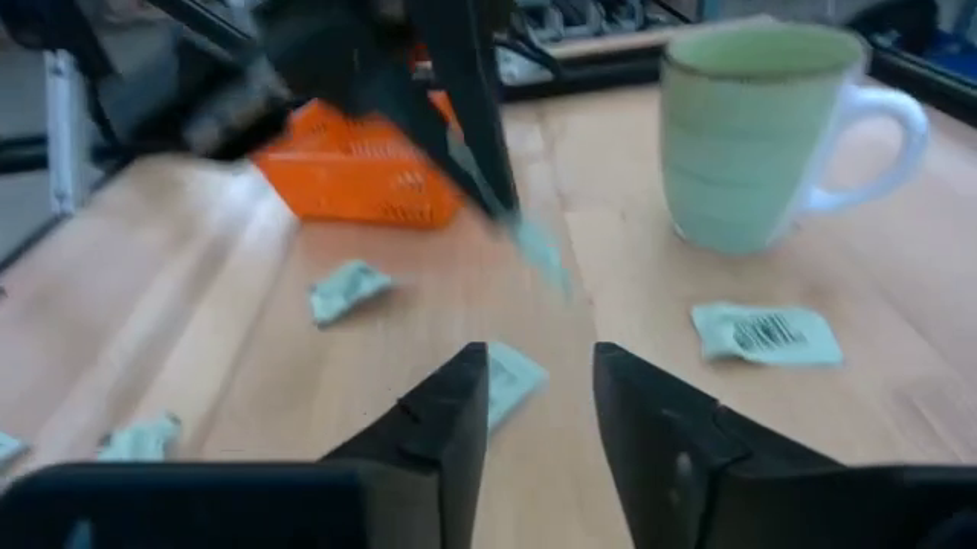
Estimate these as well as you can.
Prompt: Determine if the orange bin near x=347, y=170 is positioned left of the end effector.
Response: Yes.

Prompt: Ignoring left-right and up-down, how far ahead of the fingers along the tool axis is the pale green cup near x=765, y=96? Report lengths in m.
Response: 0.127 m.

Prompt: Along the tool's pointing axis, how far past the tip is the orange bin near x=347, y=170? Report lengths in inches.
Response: 9.0 in.

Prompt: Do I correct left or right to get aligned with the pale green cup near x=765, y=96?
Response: Right.

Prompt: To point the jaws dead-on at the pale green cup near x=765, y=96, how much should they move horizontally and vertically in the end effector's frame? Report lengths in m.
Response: Right: 0.106 m, then up: 0.054 m.

